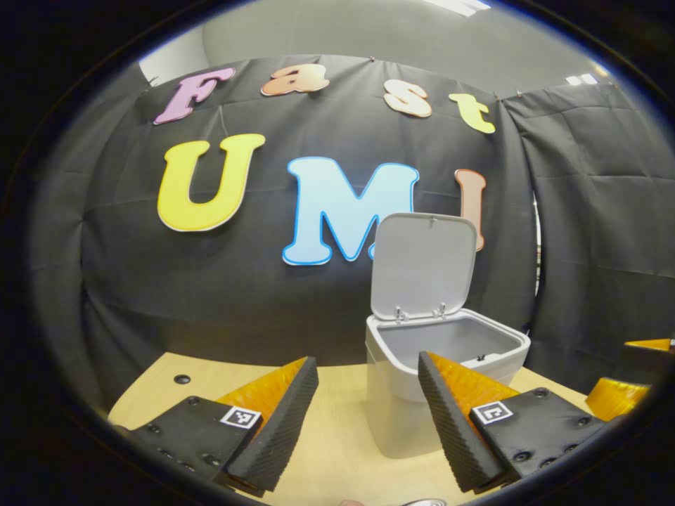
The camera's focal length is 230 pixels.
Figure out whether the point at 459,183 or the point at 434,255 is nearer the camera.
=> The point at 434,255 is closer to the camera.
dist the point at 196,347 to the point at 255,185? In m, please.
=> Looks like 0.603m.
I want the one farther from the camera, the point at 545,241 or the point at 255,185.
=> the point at 545,241
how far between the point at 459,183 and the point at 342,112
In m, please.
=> Estimated: 0.500m.
